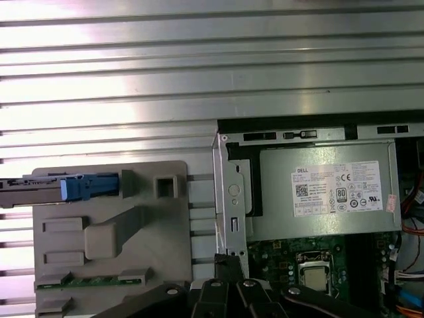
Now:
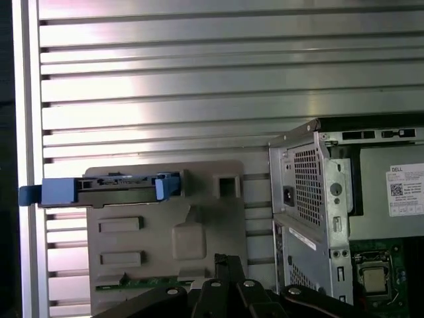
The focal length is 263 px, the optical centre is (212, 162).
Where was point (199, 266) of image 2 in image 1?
[142, 266]
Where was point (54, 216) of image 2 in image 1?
[3, 216]
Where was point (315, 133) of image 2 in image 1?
[218, 135]
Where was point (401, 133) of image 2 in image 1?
[303, 134]
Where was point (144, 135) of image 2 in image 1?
[91, 136]
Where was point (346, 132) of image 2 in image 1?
[248, 134]
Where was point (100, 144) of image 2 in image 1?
[47, 145]
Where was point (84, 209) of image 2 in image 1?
[30, 209]
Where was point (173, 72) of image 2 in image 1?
[119, 74]
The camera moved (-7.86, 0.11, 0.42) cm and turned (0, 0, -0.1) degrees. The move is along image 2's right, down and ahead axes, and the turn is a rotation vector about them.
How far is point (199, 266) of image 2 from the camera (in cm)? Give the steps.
Match in image 1: (142, 266)
Lens distortion: small
Without the rotation = (142, 266) rotated by (0, 0, 0.1) degrees = (142, 266)
Disparity in x = 142 - 199 = -57 px
Pixels from centre = 142 - 212 = -70 px
Depth = (focal length · move right - pixels from centre · move ahead) / disparity = (263 · (-7.86) - (-70) · 0.42) / (-57) = (-2067.18 - (-29.4)) / (-57) = -2037.78 / (-57) = 35.8 cm
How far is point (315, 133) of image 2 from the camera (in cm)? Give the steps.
Match in image 1: (218, 135)
Lens distortion: small
Without the rotation = (218, 135) rotated by (0, 0, 0.1) degrees = (218, 135)
Disparity in x = 218 - 315 = -97 px
Pixels from centre = 218 - 212 = 6 px
Depth = (focal length · move right - pixels from centre · move ahead) / disparity = (263 · (-7.86) - 6 · 0.42) / (-97) = (-2067.18 - 2.52) / (-97) = -2069.7 / (-97) = 21.3 cm
